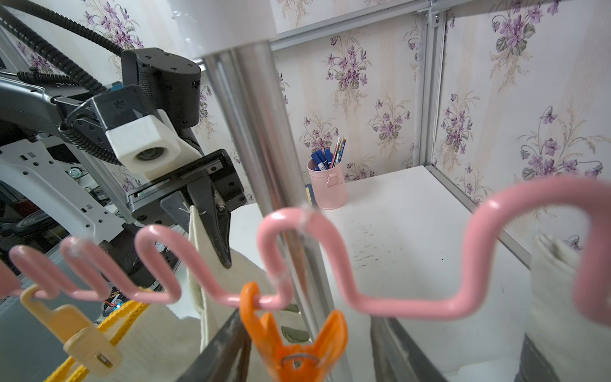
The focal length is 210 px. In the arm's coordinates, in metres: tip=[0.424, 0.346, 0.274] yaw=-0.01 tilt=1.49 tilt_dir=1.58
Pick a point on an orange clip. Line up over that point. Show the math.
Orange clip: at (294, 347)
Going straight down, the gripper lands at: (309, 312)
Error right in the picture ≈ -0.007 m
Error up in the picture ≈ -0.010 m
Picture right, in the arm's axes = (cos(yaw), sin(yaw)) = (cos(-0.01), sin(-0.01)) = (1.000, -0.010)
Picture up, in the arm's axes = (-sin(yaw), cos(yaw)) = (0.010, 1.000)
Move = error right · picture right + error up · picture up = -0.007 · (1.000, -0.010) + (-0.010) · (0.010, 1.000) = (-0.007, -0.010) m
New position = tip + move = (0.424, 0.346) + (-0.007, -0.010) = (0.417, 0.336) m
Distance to move = √((-0.007)² + (-0.010)²) = 0.012 m
Already lined up (within 0.02 m)? 0.012 < 0.02, so yes
